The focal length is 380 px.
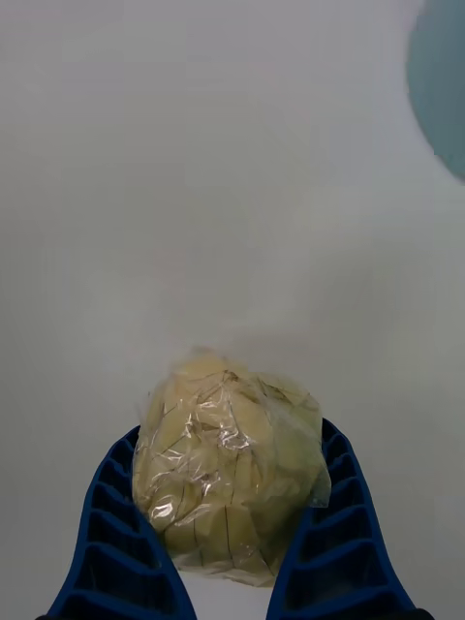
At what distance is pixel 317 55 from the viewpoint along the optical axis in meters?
0.196

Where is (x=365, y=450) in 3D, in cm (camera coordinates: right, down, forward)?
(6.9, 7.0, 19.2)

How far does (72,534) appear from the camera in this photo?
18.4 centimetres

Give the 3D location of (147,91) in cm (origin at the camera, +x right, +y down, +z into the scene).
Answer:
(-4.1, -11.3, 19.2)

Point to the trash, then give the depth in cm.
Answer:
[227, 475], 9.3 cm

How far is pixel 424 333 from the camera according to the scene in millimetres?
195

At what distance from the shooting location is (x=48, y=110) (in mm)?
189

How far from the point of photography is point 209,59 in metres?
0.194

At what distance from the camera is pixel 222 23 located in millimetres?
194

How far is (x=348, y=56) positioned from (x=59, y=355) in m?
0.213

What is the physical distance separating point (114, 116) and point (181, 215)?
61 millimetres

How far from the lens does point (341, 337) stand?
19.3cm

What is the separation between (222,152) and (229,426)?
146 mm

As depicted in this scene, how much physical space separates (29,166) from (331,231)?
0.155 m

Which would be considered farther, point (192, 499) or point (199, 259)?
point (199, 259)

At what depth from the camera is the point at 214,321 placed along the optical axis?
19.0cm

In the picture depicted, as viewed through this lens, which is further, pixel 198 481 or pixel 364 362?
pixel 364 362
